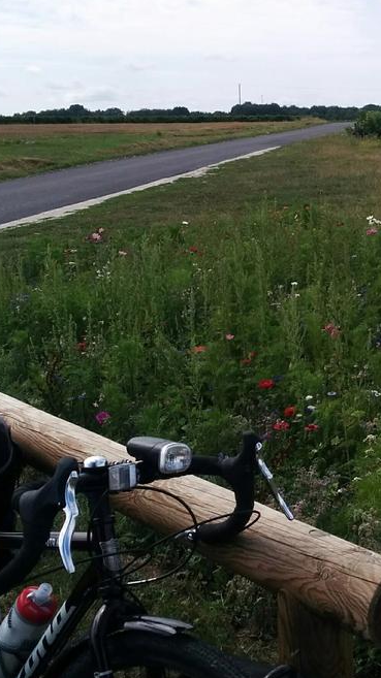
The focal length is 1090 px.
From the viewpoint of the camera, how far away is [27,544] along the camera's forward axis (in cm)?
217

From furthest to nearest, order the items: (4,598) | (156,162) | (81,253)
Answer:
(156,162) → (81,253) → (4,598)

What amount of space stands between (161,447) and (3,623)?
2.21 ft

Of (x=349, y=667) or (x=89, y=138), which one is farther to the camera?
(x=89, y=138)

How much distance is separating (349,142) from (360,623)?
137ft

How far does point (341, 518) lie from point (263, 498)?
0.55 metres

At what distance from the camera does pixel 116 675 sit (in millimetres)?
2277

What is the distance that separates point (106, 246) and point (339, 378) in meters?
4.44

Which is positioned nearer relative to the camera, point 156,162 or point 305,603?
point 305,603

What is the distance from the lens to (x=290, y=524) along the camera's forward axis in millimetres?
2547

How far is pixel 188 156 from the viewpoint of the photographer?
121 ft

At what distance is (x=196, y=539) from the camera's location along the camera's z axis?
8.15 feet

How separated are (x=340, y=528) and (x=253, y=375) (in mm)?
1780

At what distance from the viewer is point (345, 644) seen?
2464mm

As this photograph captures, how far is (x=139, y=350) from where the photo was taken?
6.11m

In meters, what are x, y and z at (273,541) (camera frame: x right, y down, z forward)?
(0.19, 0.46, 2.48)

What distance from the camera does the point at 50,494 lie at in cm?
212

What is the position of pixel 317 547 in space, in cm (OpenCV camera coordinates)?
(28, 46, 243)

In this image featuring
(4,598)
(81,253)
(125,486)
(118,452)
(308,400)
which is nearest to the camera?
(125,486)

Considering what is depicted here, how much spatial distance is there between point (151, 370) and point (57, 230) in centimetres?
830

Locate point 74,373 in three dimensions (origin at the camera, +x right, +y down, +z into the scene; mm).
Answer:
(-634, 186, 5963)

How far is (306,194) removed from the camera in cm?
1822
